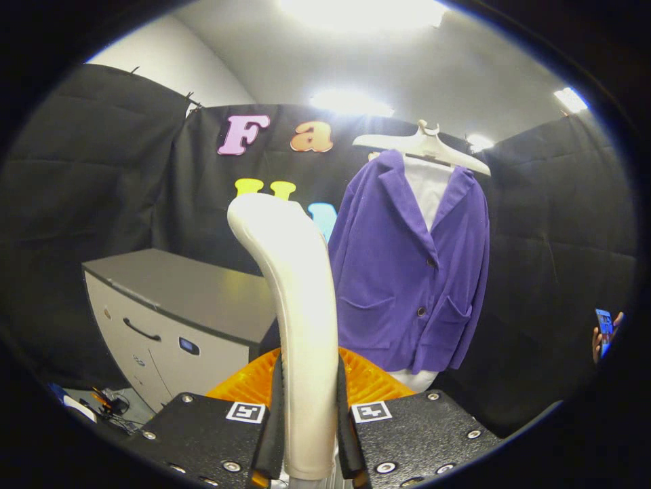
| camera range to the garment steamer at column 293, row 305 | 11.6 centimeters |
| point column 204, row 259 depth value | 98.7 centimeters |
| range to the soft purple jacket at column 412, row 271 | 45.1 centimeters |
